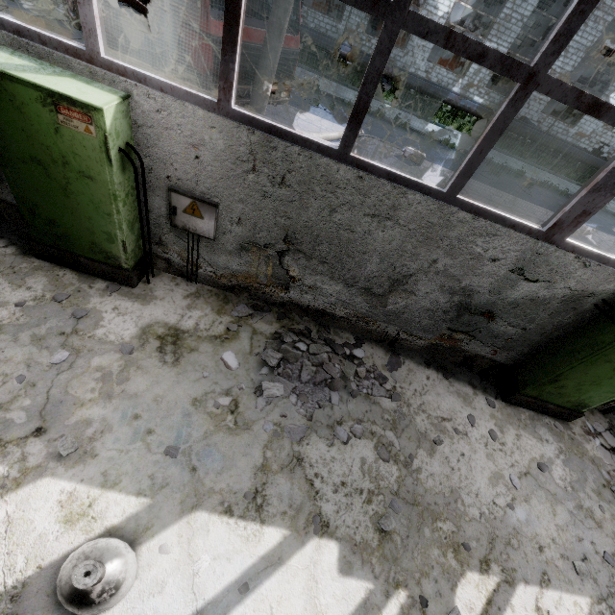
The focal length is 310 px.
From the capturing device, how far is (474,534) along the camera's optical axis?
3.86 m

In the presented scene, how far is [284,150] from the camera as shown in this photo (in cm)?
336

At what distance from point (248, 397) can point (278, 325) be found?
4.34 feet

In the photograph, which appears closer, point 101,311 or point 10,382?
point 10,382

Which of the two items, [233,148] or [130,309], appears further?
[130,309]

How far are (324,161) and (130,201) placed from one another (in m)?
2.45

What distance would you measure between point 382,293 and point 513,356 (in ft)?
8.84

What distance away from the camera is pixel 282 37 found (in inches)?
276

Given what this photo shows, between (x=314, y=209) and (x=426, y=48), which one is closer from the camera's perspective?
(x=314, y=209)

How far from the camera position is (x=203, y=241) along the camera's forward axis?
4.43 metres

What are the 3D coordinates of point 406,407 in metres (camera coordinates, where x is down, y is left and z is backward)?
(1.55, -1.54, -4.75)

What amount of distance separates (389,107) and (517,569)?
64.2ft

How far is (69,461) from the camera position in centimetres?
312

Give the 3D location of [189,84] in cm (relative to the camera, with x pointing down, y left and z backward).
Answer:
(-560, 295, -771)

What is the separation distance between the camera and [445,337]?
518 cm

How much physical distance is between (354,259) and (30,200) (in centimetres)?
412

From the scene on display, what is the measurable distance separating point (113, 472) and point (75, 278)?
2826 millimetres

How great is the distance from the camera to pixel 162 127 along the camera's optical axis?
337 centimetres

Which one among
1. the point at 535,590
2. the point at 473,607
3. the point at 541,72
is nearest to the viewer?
the point at 541,72

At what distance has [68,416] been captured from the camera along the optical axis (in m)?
3.36

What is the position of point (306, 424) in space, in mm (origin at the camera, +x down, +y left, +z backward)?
(1560, 19, -4109)

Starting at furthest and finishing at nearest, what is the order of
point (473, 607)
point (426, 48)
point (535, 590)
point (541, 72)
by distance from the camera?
point (426, 48) → point (535, 590) → point (473, 607) → point (541, 72)

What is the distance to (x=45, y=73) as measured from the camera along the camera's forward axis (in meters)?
2.91
